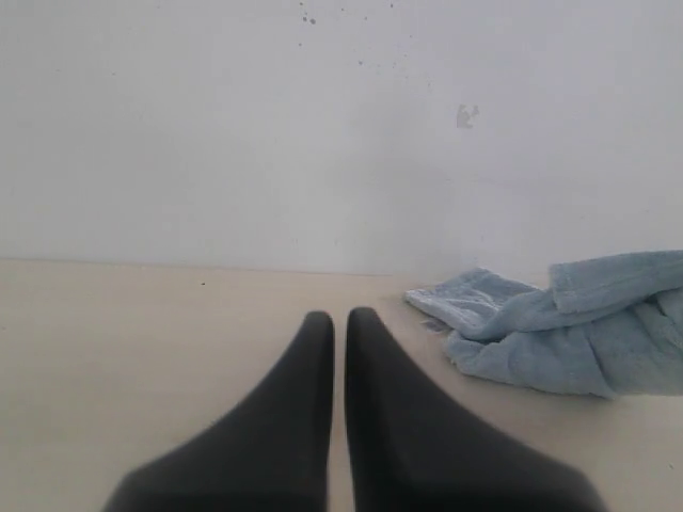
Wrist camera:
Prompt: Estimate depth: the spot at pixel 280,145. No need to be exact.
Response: Depth: 625 millimetres.

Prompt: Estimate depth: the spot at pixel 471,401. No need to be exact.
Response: Depth: 474 millimetres.

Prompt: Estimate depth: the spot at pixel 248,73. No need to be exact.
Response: Depth: 587 millimetres.

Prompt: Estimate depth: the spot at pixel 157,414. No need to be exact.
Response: Depth: 419 millimetres.

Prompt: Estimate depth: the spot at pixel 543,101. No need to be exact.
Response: Depth: 632 millimetres.

